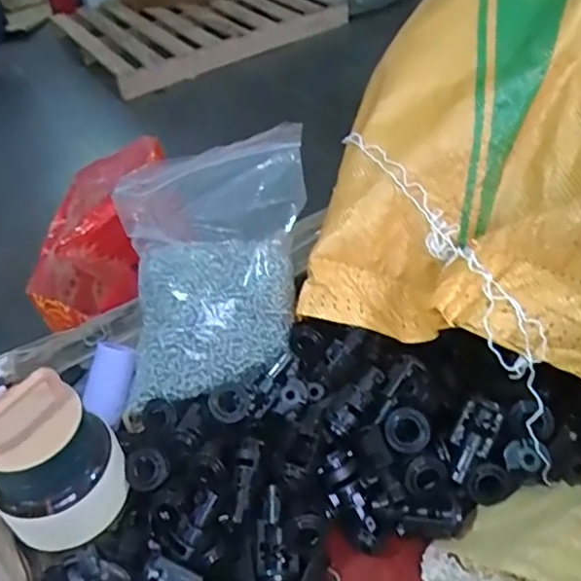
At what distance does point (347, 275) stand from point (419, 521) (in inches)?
6.73

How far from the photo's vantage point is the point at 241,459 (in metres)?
0.381

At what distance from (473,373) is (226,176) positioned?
247mm

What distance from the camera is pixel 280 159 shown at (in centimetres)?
46.4

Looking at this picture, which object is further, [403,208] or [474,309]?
[403,208]

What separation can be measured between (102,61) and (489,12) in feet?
6.775

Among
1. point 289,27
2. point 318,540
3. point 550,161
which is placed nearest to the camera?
point 318,540

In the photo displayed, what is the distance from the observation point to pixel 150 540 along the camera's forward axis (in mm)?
367

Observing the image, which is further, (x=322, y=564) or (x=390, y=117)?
(x=390, y=117)

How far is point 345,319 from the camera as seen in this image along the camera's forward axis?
1.369 feet

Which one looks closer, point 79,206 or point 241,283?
point 241,283

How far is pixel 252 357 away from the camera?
42.2 cm

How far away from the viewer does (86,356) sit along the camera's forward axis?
0.466 metres

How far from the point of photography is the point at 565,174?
0.405 meters

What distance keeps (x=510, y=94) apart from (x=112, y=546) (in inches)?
15.91

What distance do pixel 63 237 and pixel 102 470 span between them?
1.459 feet

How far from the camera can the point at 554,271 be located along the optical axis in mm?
372

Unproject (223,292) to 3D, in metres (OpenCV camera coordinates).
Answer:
(-0.047, 0.001, 0.410)

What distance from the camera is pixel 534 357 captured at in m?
0.360

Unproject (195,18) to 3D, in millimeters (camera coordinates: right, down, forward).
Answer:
(-394, -1121, 2378)

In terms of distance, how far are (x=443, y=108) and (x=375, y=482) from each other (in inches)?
10.51

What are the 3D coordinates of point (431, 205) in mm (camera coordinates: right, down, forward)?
(105, -63, 431)

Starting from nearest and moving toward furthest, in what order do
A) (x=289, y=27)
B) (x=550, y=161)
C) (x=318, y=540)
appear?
1. (x=318, y=540)
2. (x=550, y=161)
3. (x=289, y=27)
